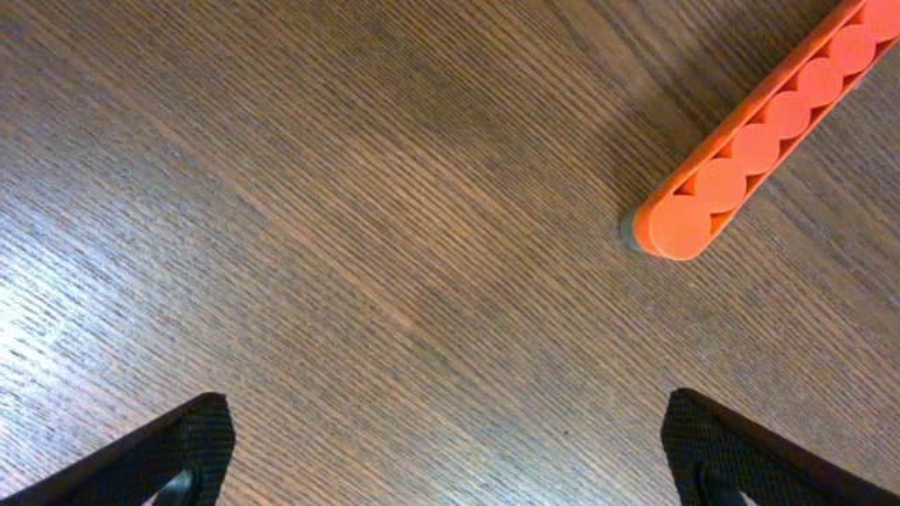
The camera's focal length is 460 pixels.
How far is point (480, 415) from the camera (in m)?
0.15
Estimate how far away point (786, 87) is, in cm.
12.6
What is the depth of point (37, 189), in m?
0.13
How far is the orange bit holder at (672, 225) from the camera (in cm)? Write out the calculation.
True size ≈ 1.9 cm
Edges: (743, 101), (792, 149)
Apparent size = √((792 − 743)² + (149 − 101)²) = 69 px
Distance = focal length × true size / apparent size = 460 × 1.9 / 69 = 12.7 cm
